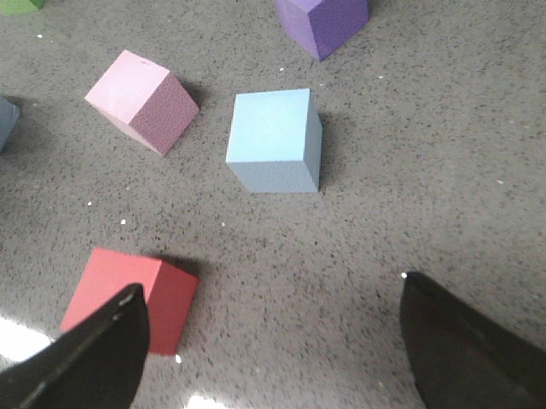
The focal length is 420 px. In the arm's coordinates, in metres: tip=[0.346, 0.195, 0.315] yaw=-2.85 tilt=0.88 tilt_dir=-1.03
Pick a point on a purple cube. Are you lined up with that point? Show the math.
Purple cube: pixel (321, 25)
Where the gripper would land, going straight down: (368, 372)
Gap right in the picture ≈ 0.000 m
Gap up in the picture ≈ 0.269 m
Picture right, in the arm's axes = (cos(yaw), sin(yaw)) = (cos(-2.85), sin(-2.85)) = (-0.958, -0.287)
Picture up, in the arm's axes = (-sin(yaw), cos(yaw)) = (0.287, -0.958)
Move = gap right × picture right + gap up × picture up = 0.000 × (-0.958, -0.287) + 0.269 × (0.287, -0.958) = (0.077, -0.258) m
Target = tip + move = (0.346, 0.195) + (0.077, -0.258) = (0.423, -0.063) m
Distance to move = √(0.077² + (-0.258)²) = 0.269 m
Lined up (within 0.02 m)? 0.269 ≥ 0.02, so no
